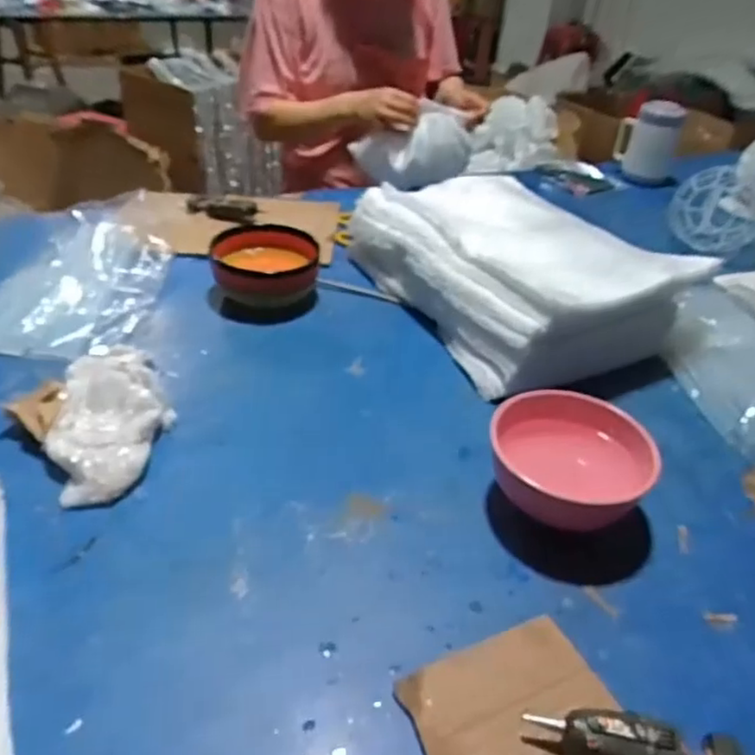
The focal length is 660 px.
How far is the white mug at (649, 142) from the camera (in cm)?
137.5
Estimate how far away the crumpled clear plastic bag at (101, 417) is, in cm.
68.1
